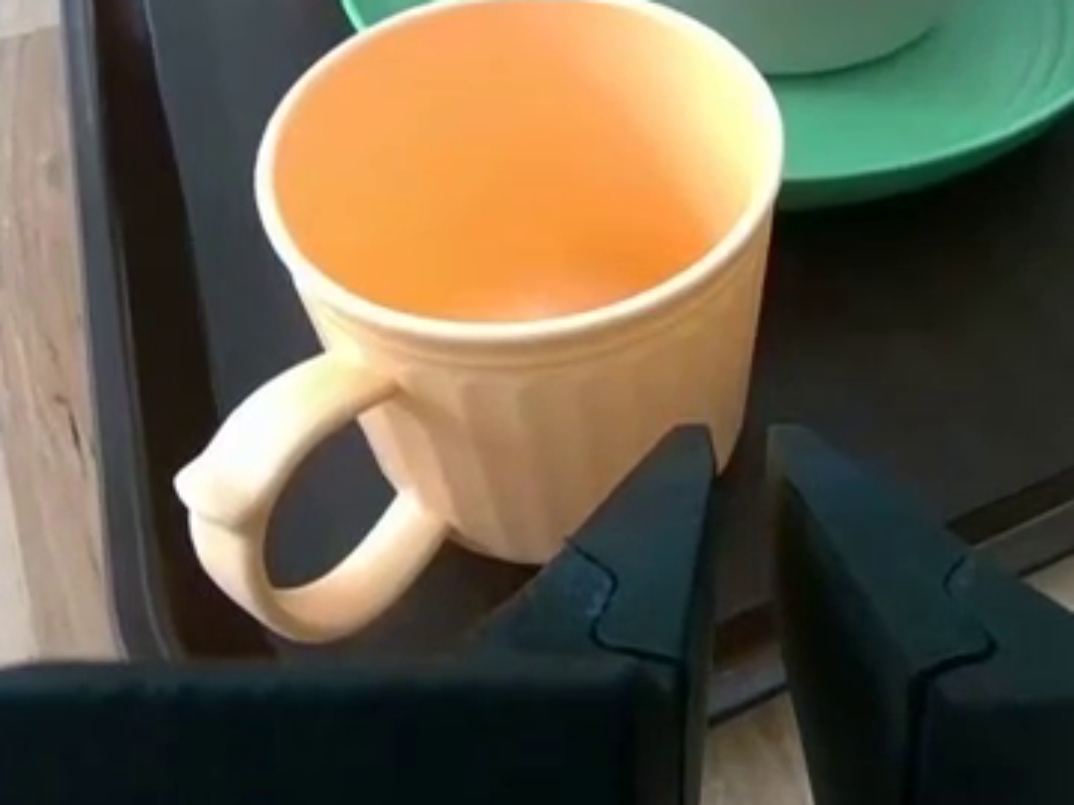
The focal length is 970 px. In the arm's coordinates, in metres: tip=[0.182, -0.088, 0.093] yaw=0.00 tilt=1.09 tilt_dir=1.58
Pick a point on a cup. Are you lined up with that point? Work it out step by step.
Cup: at (520, 180)
Where the gripper would land if lowered straight down: (726, 771)
Gap right in the image ≈ -0.042 m
Gap up in the image ≈ 0.103 m
Image right, in the arm's axes = (cos(yaw), sin(yaw)) = (cos(0.00), sin(0.00)) = (1.000, 0.000)
Image up, in the arm's axes = (-sin(yaw), cos(yaw)) = (0.000, 1.000)
Move = gap right × image right + gap up × image up = -0.042 × (1.000, 0.000) + 0.103 × (0.000, 1.000) = (-0.042, 0.103) m
Target = tip + move = (0.182, -0.088) + (-0.042, 0.103) = (0.140, 0.015) m
Length of the move = √((-0.042)² + 0.103²) = 0.111 m
Lined up (within 0.02 m)? 0.111 ≥ 0.02, so no
